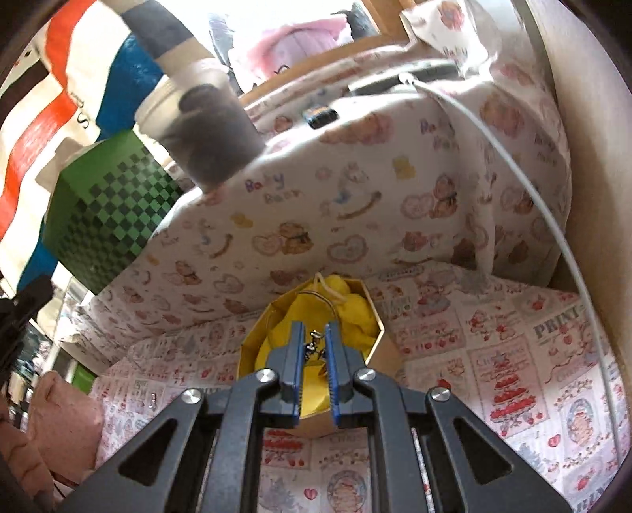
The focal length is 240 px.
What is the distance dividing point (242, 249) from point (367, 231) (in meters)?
0.114

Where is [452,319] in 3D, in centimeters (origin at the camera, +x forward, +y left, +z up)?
(16.7, -11.0, -4.2)

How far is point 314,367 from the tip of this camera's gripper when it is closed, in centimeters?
6.5

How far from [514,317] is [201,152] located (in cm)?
29.3

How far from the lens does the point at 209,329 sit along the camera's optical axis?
11.80 inches

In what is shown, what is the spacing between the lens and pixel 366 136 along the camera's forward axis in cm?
13.9

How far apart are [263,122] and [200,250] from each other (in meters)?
0.154

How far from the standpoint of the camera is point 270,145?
18.8 cm

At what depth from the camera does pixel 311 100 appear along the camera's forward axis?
0.686 ft

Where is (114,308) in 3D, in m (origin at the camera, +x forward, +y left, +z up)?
(0.314, 0.353, -0.075)

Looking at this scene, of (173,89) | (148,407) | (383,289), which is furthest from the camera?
(148,407)

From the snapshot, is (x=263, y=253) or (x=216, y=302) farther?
(x=216, y=302)

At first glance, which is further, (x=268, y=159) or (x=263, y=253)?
(x=263, y=253)

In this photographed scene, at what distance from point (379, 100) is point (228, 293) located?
24.2 centimetres

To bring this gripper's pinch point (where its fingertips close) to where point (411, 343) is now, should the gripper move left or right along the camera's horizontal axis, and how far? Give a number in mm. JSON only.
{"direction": "right", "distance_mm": 74}

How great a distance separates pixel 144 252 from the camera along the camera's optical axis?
222 millimetres

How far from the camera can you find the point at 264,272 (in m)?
0.237

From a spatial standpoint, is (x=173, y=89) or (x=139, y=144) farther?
(x=139, y=144)

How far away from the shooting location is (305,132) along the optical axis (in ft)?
0.532

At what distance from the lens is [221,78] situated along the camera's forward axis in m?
0.145

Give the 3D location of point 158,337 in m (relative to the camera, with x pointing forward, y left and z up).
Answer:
(0.349, 0.275, -0.126)

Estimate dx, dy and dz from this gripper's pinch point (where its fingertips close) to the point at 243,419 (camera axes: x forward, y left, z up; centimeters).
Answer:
(-7.3, 2.1, -0.7)

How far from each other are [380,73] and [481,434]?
0.801 ft

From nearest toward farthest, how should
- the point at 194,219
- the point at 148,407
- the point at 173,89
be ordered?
the point at 173,89 < the point at 194,219 < the point at 148,407

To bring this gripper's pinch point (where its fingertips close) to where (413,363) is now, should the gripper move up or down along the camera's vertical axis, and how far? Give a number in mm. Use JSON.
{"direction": "down", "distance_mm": 34}

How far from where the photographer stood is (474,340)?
14.7cm

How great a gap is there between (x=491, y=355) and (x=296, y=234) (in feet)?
0.610
